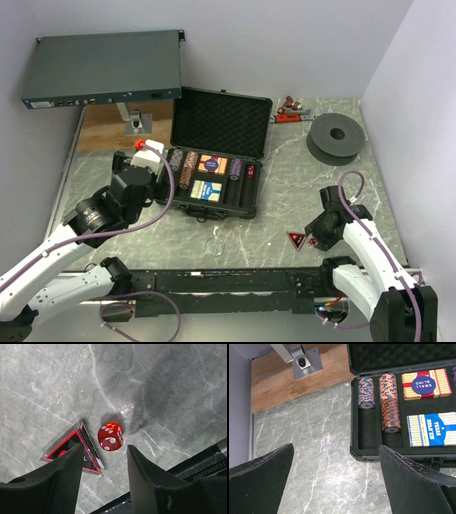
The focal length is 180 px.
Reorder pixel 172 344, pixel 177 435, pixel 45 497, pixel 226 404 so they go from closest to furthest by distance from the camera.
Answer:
pixel 45 497
pixel 172 344
pixel 226 404
pixel 177 435

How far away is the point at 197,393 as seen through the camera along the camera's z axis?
0.417ft

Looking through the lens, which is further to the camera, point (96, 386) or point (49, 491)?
point (96, 386)

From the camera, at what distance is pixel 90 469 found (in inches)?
7.41

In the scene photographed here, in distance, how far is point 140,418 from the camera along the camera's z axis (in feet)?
0.485

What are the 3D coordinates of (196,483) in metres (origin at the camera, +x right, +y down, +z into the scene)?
(0.015, 0.010, 0.033)

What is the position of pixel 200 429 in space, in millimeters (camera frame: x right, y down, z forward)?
(71, 0, 147)

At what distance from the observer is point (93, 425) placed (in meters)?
0.160

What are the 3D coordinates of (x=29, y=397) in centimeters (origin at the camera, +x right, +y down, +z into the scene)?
(-7.1, -2.6, 14.9)

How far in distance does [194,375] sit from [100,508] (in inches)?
8.68

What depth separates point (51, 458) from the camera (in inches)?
7.30

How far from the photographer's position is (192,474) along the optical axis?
180 mm

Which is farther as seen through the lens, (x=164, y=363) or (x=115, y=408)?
(x=115, y=408)

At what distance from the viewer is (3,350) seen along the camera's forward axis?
0.125 metres

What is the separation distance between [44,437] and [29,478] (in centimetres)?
11.0

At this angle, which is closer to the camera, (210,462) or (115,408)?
(115,408)

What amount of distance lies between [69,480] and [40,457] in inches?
4.75

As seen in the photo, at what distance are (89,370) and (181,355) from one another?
0.063 meters

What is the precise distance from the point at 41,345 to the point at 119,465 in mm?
132

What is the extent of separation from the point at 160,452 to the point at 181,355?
9.1 cm

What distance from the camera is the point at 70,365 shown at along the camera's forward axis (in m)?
0.126

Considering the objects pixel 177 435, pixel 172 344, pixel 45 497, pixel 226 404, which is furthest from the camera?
pixel 177 435

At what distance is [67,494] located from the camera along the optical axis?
92mm
